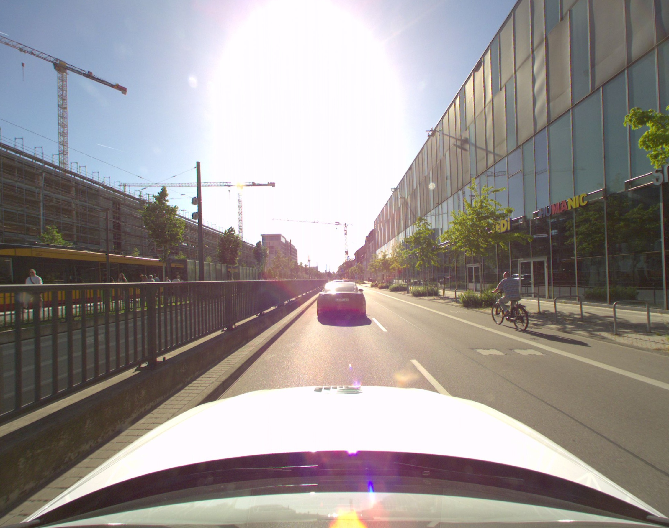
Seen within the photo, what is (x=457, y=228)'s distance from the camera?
15.5 meters

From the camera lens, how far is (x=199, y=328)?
4.54 metres

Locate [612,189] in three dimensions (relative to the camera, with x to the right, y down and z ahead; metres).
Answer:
(11.17, -2.94, 11.67)

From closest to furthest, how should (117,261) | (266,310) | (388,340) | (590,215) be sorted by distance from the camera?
(388,340)
(266,310)
(590,215)
(117,261)

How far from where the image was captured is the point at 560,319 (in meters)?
9.66

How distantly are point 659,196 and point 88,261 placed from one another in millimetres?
26182

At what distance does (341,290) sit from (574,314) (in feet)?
28.6

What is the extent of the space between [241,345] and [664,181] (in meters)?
14.1

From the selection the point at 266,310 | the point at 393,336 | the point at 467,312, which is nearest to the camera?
the point at 393,336

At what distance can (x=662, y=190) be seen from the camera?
9950mm

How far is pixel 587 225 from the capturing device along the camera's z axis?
16.2 metres

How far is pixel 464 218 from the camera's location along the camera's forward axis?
49.3ft

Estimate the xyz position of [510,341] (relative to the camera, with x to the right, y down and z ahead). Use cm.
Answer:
(428, 187, 691)

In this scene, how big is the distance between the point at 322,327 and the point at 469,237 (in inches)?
392

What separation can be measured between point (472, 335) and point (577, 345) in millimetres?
2163

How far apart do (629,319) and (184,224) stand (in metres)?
19.0

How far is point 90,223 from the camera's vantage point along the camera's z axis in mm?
55124

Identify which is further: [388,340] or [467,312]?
[467,312]

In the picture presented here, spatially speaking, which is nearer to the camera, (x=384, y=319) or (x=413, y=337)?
(x=413, y=337)

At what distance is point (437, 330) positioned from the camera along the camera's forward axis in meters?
8.46

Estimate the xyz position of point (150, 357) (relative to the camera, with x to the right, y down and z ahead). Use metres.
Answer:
(-2.18, 1.09, 3.34)

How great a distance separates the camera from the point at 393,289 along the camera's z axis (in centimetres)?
3441
